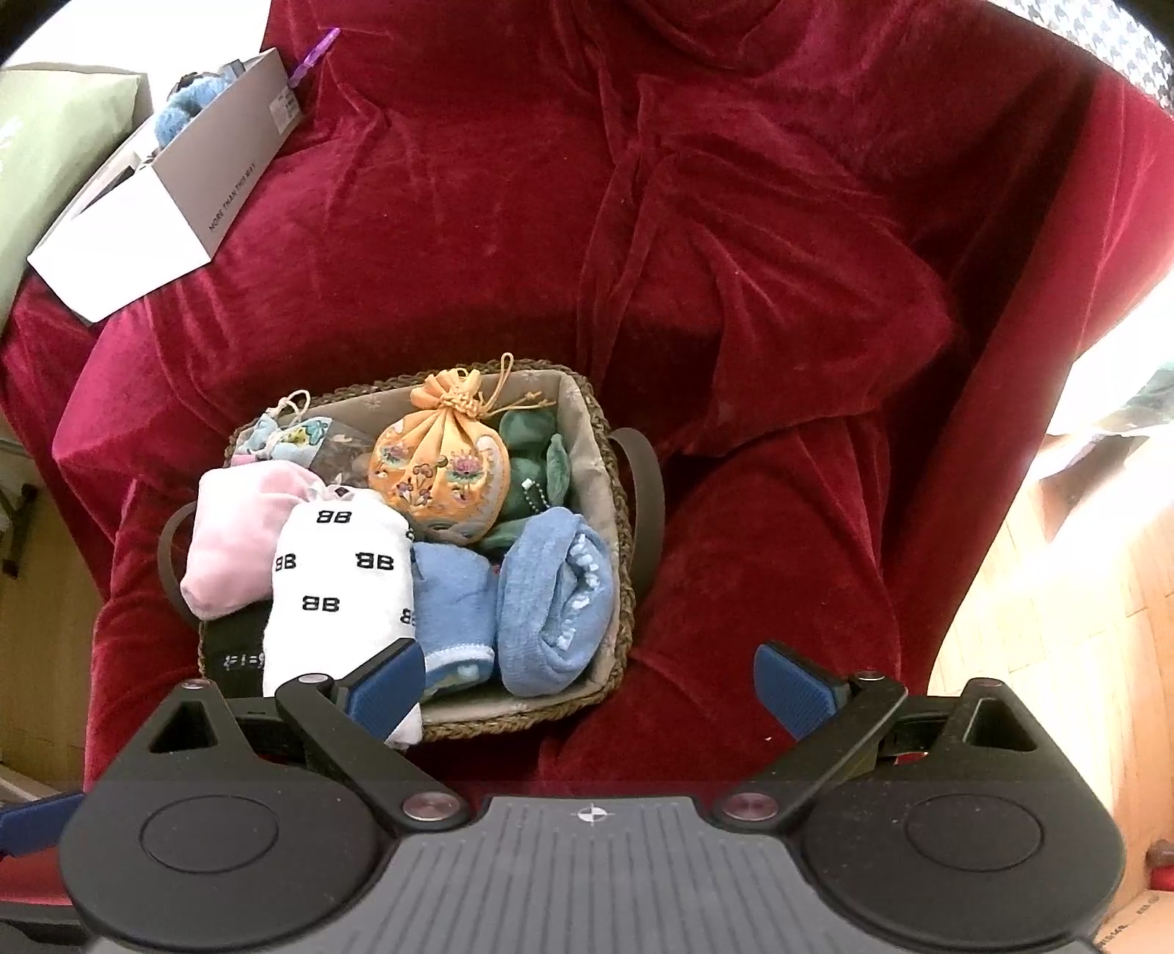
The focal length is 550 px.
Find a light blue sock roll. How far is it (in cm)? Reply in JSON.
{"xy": [556, 588], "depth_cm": 22.9}
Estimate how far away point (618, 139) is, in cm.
35.2
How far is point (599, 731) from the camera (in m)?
0.222
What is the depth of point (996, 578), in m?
0.717
